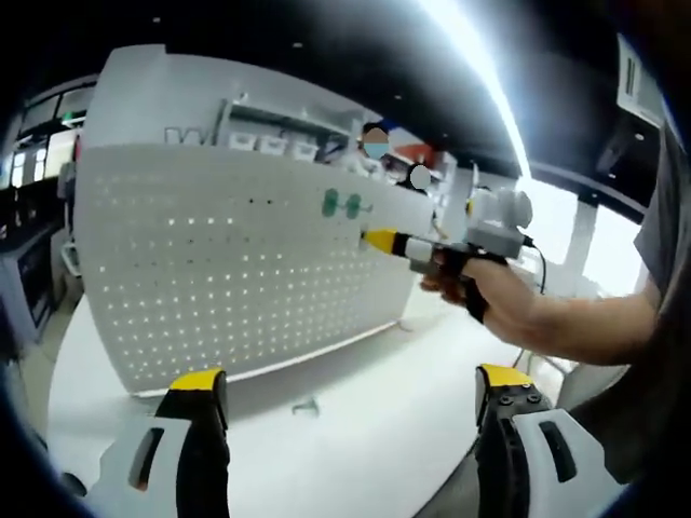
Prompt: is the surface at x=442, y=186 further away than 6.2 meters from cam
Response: Nope.

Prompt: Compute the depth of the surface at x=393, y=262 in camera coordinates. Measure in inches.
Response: 21.1 inches.

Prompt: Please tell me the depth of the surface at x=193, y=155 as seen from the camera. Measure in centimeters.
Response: 19.5 centimeters.

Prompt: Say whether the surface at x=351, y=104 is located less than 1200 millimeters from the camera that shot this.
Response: Nope.

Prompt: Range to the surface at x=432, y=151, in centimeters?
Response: 431.7 centimeters.

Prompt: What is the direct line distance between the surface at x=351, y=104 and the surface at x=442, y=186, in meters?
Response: 2.699 meters.

